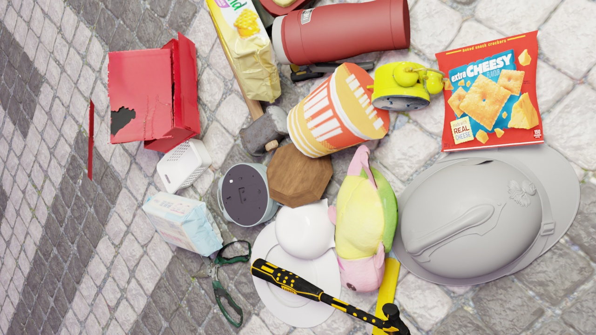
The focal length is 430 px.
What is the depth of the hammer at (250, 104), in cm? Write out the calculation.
Edge pixels: (214, 20), (269, 152)
True size across the view ≈ 27.6 cm
Size in the image = √((269 - 214)² + (152 - 20)²) = 143 px
Depth = focal length · true size / size in the image = 430 · 27.6 / 143 = 83.0 cm
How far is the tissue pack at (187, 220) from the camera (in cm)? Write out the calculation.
Edge pixels: (141, 207), (221, 237)
True size across the view ≈ 18.2 cm
Size in the image = √((221 - 141)² + (237 - 207)²) = 85 px
Depth = focal length · true size / size in the image = 430 · 18.2 / 85 = 92.1 cm
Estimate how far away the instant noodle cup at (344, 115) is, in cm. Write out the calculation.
Edge pixels: (286, 123), (373, 82)
True size across the view ≈ 15.2 cm
Size in the image = √((373 - 286)² + (123 - 82)²) = 96 px
Depth = focal length · true size / size in the image = 430 · 15.2 / 96 = 68.1 cm
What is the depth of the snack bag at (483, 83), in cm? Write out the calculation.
Edge pixels: (486, 41), (493, 147)
True size across the view ≈ 14.3 cm
Size in the image = √((493 - 486)² + (147 - 41)²) = 106 px
Depth = focal length · true size / size in the image = 430 · 14.3 / 106 = 58.0 cm
